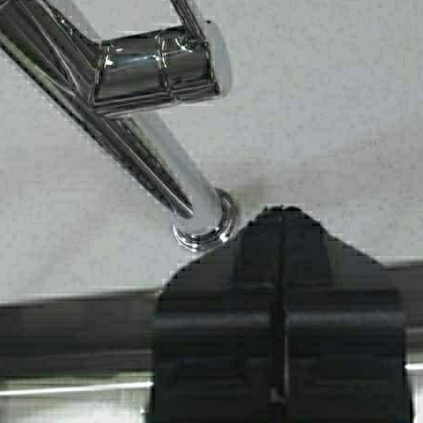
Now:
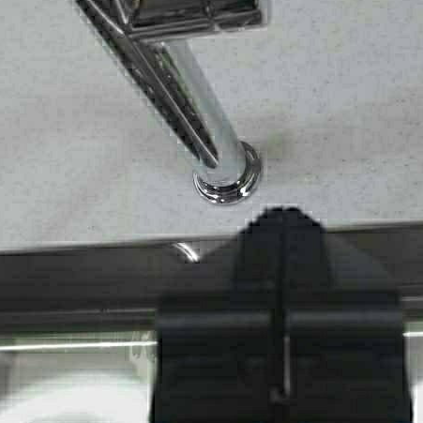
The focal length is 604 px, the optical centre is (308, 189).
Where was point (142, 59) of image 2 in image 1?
[106, 127]
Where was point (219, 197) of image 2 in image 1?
[198, 246]
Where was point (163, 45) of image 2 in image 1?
[128, 115]
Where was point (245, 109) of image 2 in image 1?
[221, 156]
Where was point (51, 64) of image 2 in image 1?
[30, 116]
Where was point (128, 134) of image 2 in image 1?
[107, 185]
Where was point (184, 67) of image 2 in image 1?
[151, 131]
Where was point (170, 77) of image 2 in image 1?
[137, 142]
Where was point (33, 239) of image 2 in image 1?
[16, 294]
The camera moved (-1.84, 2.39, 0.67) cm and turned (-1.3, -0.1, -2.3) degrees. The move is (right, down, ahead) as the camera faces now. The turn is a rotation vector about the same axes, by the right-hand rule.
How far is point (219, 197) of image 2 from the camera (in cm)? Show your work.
In image 1: (198, 246)
Lens distortion: small
With the camera's turn undone = (198, 246) rotated by (1.3, 0.1, 2.3) degrees = (197, 228)
Shift in y = 228 - 197 = 31 px
Pixels from centre = 228 - 189 = 39 px
Depth = (focal length · move down - pixels from centre · move ahead) / shift = (604 · 2.39 - 39 · 0.67) / 31 = (1443.56 - 26.13) / 31 = 1417.43 / 31 = 45.7 cm
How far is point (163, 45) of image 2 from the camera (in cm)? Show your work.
In image 1: (128, 115)
Lens distortion: small
With the camera's turn undone = (128, 115) rotated by (1.3, 0.1, 2.3) degrees = (132, 94)
Shift in y = 94 - 45 = 49 px
Pixels from centre = 94 - 189 = -95 px
Depth = (focal length · move down - pixels from centre · move ahead) / shift = (604 · 2.39 - (-95) · 0.67) / 49 = (1443.56 - (-63.65)) / 49 = 1507.21 / 49 = 30.8 cm
